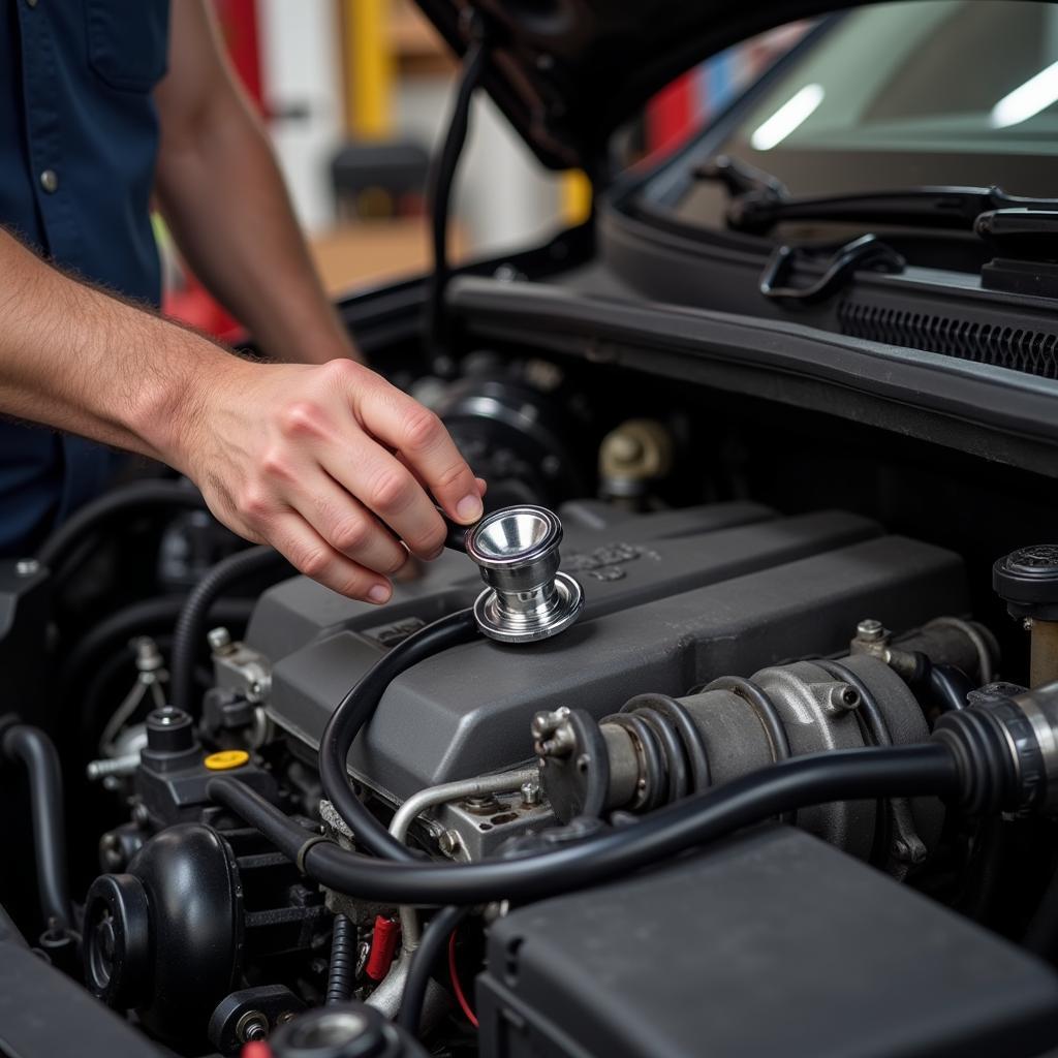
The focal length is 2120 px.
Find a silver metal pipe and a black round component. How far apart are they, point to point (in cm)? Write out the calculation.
Silver metal pipe: pixel (400, 834), depth ≈ 121.1 cm
Black round component: pixel (167, 931), depth ≈ 127.2 cm
Offset in the image plane ≈ 15.8 cm
Depth offset = 127.2 - 121.1 = 6.1 cm
Straight-line distance = √(offset in the image plane² + depth offset²) = √(15.8² + 6.1²) = 16.9 cm
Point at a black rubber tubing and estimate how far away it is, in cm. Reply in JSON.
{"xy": [620, 840], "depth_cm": 110.8}
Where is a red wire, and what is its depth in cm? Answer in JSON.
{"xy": [457, 984], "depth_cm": 124.4}
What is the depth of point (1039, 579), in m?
1.245
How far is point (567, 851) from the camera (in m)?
1.105
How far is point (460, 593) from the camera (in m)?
1.478
